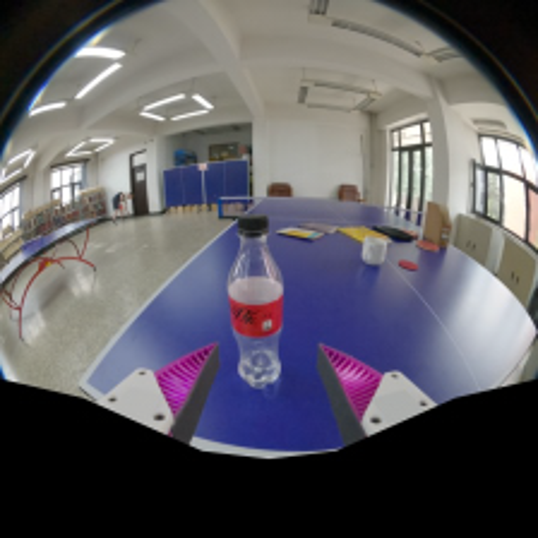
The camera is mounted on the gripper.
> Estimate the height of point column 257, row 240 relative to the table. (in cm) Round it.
22
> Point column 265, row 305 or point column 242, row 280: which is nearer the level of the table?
point column 265, row 305
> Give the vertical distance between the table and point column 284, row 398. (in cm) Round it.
0
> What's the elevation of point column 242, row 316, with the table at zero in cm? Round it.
15
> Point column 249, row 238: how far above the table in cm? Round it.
23
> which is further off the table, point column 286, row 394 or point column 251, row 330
point column 251, row 330
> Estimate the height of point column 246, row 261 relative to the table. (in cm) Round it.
20
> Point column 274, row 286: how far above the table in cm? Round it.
18
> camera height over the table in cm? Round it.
28
